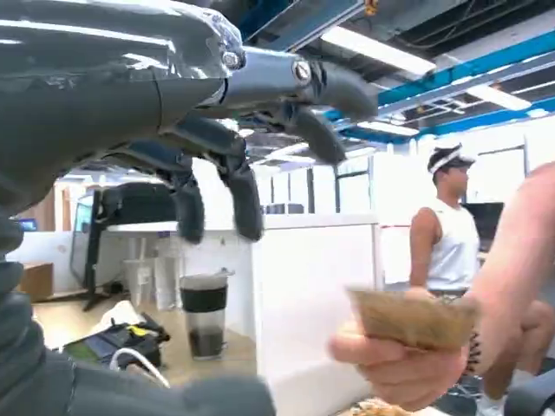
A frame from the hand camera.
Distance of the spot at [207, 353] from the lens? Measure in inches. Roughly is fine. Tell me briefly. The depth of the spot at [207, 353] is 25 inches.
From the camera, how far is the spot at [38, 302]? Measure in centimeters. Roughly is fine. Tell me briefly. Looking through the camera, the spot at [38, 302] is about 117 centimeters away.
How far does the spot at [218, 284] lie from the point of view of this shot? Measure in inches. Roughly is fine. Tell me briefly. In this image, the depth of the spot at [218, 284] is roughly 25 inches.
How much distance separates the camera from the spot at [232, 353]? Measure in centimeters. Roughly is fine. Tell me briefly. The spot at [232, 353] lies at roughly 67 centimeters from the camera.
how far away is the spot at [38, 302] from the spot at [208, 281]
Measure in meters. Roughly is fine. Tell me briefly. Measured point to point, the spot at [208, 281] and the spot at [38, 302] are 0.85 meters apart.
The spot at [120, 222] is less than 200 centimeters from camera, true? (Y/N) Y
